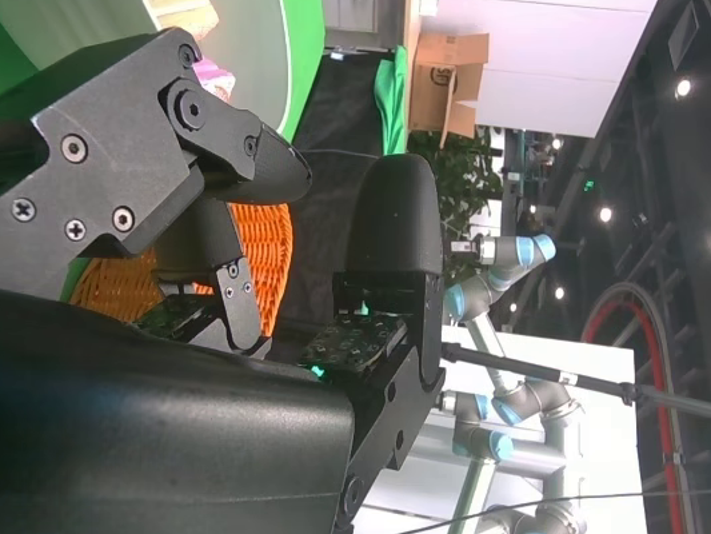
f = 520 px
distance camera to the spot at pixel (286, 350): 0.95 m
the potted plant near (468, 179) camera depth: 5.09 m
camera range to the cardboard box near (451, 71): 2.49 m
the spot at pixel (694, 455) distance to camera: 4.19 m
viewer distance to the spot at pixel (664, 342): 4.85 m
